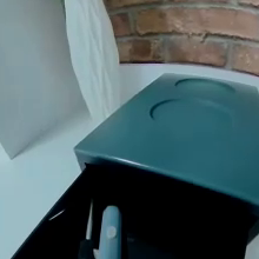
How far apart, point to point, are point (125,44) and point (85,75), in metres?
0.176 metres
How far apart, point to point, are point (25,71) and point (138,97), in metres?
0.198 metres
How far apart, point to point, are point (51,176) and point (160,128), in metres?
0.156 metres
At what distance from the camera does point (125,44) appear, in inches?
16.4 inches
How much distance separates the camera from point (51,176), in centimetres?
21.8 centimetres
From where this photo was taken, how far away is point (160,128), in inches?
6.2 inches
